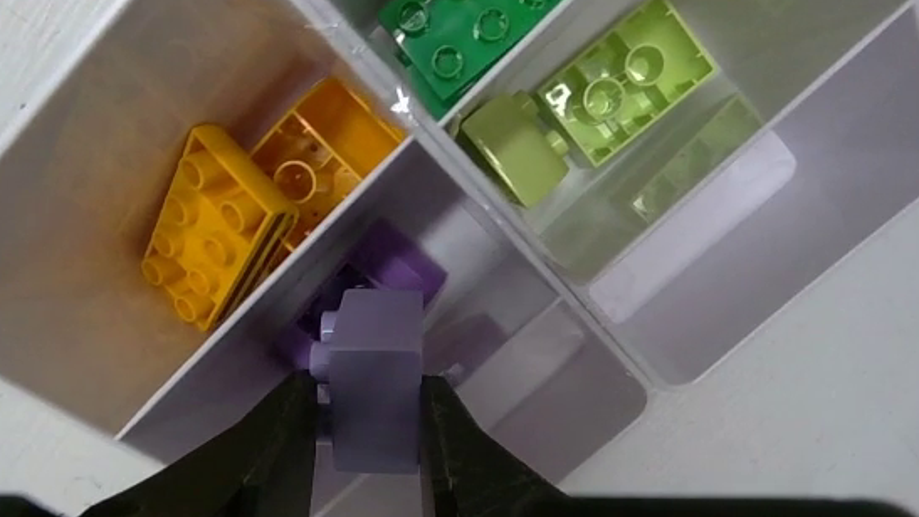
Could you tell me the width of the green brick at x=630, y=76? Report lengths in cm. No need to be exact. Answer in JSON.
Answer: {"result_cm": 3}
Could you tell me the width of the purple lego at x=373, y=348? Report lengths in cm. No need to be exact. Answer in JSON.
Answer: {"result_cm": 2}
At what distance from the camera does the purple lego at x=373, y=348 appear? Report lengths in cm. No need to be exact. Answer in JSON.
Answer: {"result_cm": 14}
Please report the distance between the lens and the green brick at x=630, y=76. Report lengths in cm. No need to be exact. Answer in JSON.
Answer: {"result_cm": 21}
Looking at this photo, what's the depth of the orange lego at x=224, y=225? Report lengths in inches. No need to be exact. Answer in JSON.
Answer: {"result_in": 7}
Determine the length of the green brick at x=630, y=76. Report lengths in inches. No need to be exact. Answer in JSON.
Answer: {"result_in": 2}
